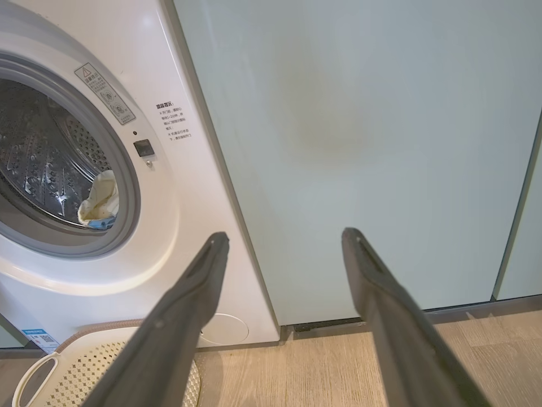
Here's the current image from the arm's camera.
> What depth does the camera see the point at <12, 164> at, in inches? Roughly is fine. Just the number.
22
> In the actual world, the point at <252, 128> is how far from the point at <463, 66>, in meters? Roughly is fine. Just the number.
0.25
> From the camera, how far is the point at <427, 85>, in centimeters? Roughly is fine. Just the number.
31
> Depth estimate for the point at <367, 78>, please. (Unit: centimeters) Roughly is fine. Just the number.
31
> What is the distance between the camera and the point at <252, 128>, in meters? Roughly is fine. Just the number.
0.35
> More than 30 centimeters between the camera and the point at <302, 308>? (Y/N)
Y
